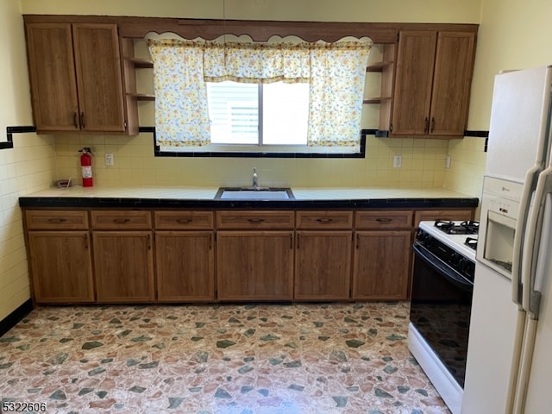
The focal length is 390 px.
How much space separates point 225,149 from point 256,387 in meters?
2.15

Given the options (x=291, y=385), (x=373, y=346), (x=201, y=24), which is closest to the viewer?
(x=291, y=385)

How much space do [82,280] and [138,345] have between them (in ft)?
2.77

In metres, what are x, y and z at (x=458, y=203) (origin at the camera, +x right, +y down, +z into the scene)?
(1.49, -0.02, 3.18)

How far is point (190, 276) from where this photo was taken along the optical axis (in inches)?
125

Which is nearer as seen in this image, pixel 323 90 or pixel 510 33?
pixel 510 33

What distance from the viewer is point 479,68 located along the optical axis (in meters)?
3.21

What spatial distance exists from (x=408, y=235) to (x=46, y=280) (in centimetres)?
297

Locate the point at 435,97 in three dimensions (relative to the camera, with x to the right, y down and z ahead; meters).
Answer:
(1.36, -0.93, 3.31)

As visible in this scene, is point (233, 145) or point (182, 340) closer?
point (182, 340)

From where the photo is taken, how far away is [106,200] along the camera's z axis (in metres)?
3.02

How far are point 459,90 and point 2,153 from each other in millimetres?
3612

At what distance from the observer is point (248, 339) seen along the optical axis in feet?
9.12

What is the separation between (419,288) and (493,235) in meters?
0.86

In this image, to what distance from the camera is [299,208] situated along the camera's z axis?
310 cm

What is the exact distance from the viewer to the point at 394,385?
90.7 inches

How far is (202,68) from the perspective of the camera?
3436 mm

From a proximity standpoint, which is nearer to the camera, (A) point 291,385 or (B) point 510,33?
(A) point 291,385

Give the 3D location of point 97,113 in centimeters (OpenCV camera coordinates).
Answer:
(-148, -77, 322)

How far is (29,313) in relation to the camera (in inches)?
122

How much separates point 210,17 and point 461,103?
2.24 meters

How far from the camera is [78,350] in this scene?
2617 mm

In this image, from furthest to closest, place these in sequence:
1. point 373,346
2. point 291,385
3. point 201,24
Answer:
point 201,24 > point 373,346 > point 291,385
